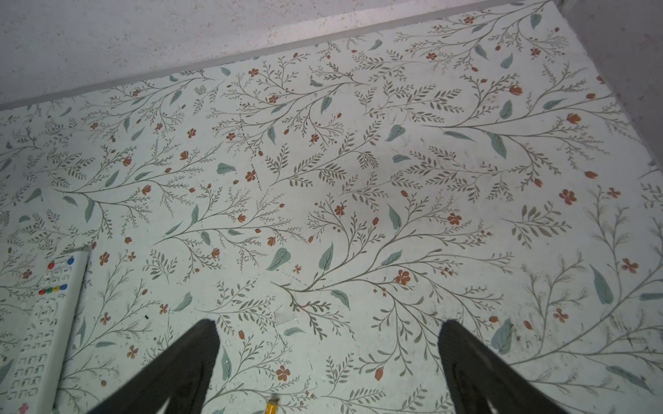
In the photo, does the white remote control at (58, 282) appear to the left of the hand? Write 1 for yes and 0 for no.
1
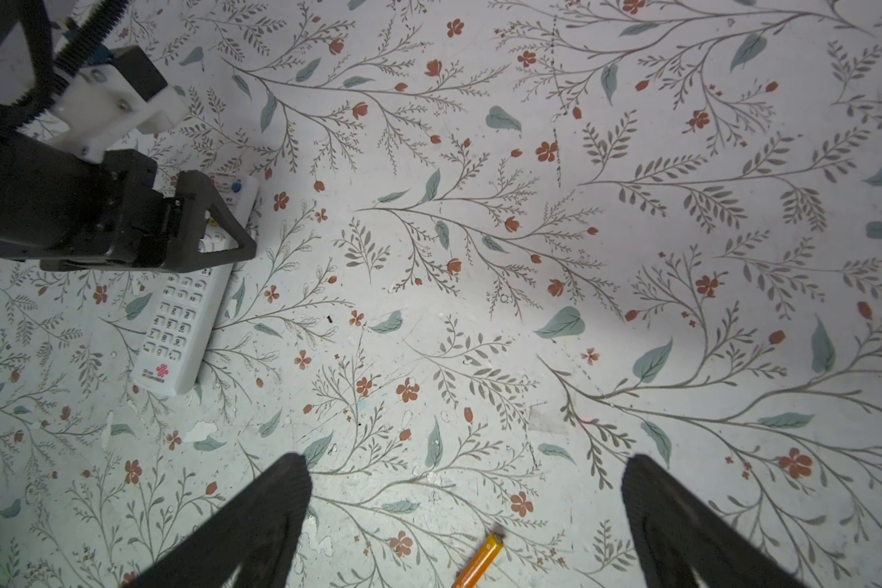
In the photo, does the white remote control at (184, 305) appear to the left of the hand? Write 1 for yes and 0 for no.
1
